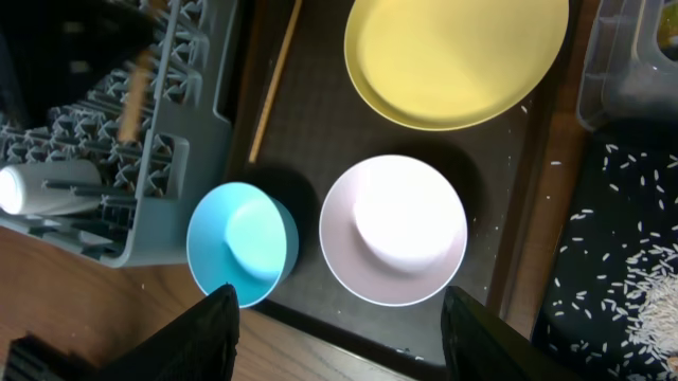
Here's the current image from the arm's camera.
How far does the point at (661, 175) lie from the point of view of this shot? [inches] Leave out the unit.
9.7
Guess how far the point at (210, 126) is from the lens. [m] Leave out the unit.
0.373
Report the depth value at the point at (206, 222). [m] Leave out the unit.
0.362
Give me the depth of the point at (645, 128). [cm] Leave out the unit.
24.7
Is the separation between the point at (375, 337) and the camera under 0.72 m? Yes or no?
Yes
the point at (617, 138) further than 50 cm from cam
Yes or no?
No
